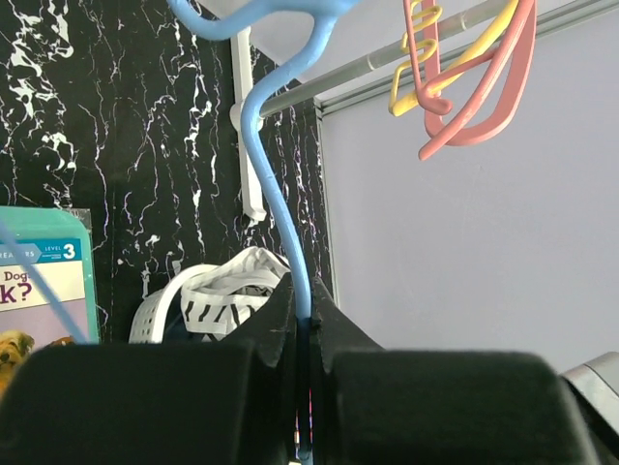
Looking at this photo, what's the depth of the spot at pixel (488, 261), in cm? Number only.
77.9
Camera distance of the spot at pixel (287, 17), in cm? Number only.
69.2
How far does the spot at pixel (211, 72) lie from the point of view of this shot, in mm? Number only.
629
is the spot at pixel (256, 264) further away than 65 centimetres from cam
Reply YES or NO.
NO
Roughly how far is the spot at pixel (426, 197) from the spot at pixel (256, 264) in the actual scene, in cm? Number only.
53.2
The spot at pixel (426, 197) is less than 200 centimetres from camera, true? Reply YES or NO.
YES
